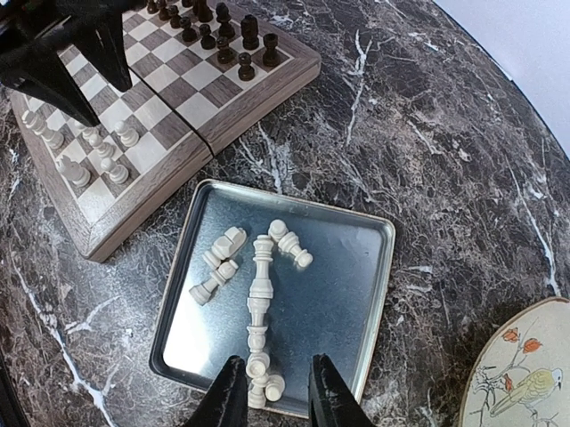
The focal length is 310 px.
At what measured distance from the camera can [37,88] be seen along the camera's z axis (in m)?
0.141

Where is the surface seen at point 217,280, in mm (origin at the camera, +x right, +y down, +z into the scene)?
(-44, 50, 223)

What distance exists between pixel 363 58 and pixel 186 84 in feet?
0.638

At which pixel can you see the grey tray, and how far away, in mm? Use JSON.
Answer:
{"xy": [347, 294], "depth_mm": 232}

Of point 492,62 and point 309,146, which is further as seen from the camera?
point 492,62

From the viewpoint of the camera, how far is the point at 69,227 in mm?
226

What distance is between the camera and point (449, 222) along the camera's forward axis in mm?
248

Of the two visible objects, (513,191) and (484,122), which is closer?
(513,191)

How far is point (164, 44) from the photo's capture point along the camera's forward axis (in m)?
0.282

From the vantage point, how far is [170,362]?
0.218m

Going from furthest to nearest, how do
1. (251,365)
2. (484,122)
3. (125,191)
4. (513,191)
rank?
(484,122), (513,191), (125,191), (251,365)

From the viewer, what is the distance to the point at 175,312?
229 mm

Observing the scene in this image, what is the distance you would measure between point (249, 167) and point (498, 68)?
363 millimetres

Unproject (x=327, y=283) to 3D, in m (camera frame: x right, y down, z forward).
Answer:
(0.040, 0.055, 0.235)

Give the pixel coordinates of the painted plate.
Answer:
(525,374)

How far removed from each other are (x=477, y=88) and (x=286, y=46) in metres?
0.236

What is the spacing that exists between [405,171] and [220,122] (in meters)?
0.172

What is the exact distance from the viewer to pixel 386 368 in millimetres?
215

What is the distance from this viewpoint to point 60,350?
0.712ft
